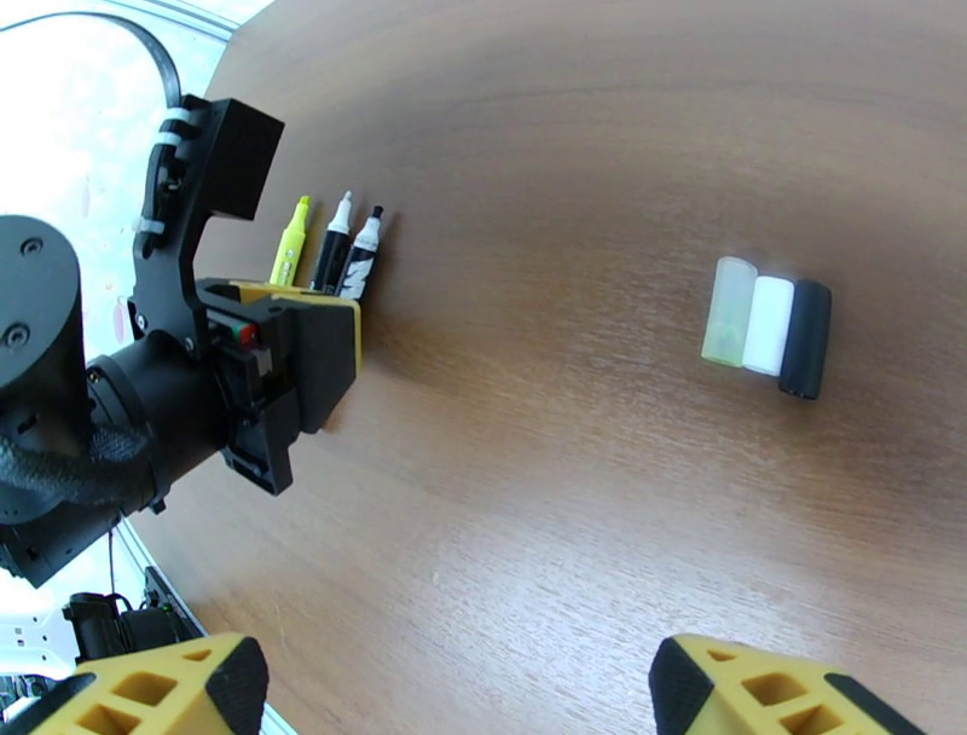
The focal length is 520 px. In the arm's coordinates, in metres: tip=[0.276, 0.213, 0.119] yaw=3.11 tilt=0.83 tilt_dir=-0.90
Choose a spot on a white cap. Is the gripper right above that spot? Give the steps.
White cap: pixel (770, 312)
Spot straight below the gripper: (645, 560)
Error right in the image ≈ 0.053 m
Error up in the image ≈ 0.083 m
Image right, in the arm's axes = (cos(yaw), sin(yaw)) = (cos(3.11), sin(3.11)) = (-1.000, 0.032)
Image up, in the arm's axes = (-sin(yaw), cos(yaw)) = (-0.032, -1.000)
Move = error right × image right + error up × image up = 0.053 × (-1.000, 0.032) + 0.083 × (-0.032, -1.000) = (-0.056, -0.081) m
Target = tip + move = (0.276, 0.213) + (-0.056, -0.081) = (0.220, 0.132) m
Distance to move = √((-0.056)² + (-0.081)²) = 0.098 m
Lined up (within 0.02 m)? 0.098 ≥ 0.02, so no
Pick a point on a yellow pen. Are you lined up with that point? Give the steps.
Yellow pen: pixel (294, 236)
Spot straight below the gripper: (645, 560)
Error right in the image ≈ -0.207 m
Error up in the image ≈ 0.182 m
Image right, in the arm's axes = (cos(yaw), sin(yaw)) = (cos(3.11), sin(3.11)) = (-1.000, 0.032)
Image up, in the arm's axes = (-sin(yaw), cos(yaw)) = (-0.032, -1.000)
Move = error right × image right + error up × image up = -0.207 × (-1.000, 0.032) + 0.182 × (-0.032, -1.000) = (0.201, -0.189) m
Target = tip + move = (0.276, 0.213) + (0.201, -0.189) = (0.477, 0.024) m
Distance to move = √(0.201² + (-0.189)²) = 0.276 m
Lined up (within 0.02 m)? 0.276 ≥ 0.02, so no
